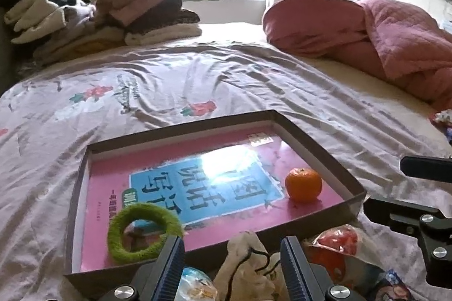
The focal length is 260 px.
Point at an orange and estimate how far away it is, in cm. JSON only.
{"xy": [303, 184], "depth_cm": 26.6}
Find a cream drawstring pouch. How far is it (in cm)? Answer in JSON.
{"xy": [255, 281], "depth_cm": 13.3}
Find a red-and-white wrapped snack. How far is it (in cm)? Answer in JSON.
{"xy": [335, 249], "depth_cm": 18.0}
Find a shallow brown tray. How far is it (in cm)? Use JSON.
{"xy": [75, 214], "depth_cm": 24.0}
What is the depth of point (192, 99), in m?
0.51
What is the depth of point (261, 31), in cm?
119.4
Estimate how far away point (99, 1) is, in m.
0.91
